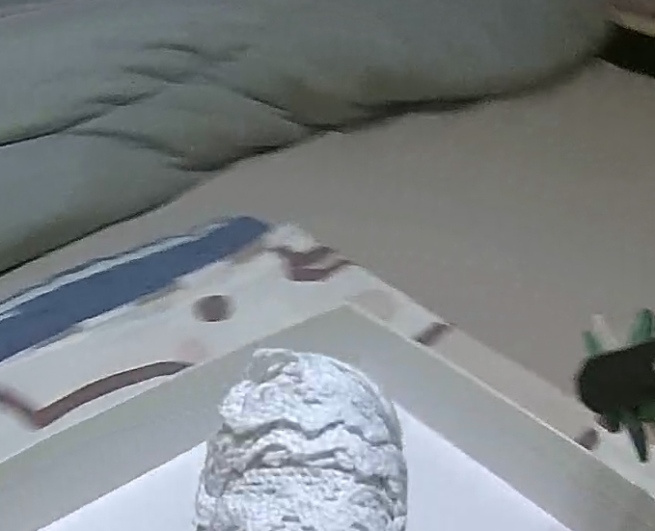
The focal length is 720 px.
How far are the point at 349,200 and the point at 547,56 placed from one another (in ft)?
1.69

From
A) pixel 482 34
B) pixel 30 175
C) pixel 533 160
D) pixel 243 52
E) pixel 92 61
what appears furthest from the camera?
pixel 482 34

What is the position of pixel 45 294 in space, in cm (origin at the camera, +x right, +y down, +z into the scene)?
(-21.7, 1.7, 53.1)

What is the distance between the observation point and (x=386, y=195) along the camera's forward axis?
2.334ft

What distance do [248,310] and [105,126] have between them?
273mm

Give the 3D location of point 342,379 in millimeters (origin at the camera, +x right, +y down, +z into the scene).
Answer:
(3, 23, 146)

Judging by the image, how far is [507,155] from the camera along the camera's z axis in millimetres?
814

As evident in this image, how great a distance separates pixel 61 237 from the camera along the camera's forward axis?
616 millimetres

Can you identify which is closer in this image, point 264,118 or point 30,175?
point 30,175

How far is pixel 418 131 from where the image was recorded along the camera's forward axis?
0.87 m

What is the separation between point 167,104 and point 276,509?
24.43 inches

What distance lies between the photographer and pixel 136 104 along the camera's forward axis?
67.4 centimetres

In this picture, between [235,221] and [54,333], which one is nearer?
[54,333]

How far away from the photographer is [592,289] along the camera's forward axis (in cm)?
57.2

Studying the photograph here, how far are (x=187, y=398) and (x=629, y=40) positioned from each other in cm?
110.3

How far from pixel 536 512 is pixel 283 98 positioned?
0.55 m

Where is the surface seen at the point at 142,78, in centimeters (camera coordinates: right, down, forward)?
(-17.7, -18.8, 67.7)

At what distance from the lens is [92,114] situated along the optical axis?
64.9 centimetres

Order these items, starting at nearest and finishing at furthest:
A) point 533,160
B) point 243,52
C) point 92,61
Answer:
1. point 92,61
2. point 243,52
3. point 533,160

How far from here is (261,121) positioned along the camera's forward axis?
2.524ft

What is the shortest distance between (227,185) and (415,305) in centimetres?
29.8

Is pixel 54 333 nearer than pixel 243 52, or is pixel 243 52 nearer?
pixel 54 333

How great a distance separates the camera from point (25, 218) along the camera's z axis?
1.938 feet
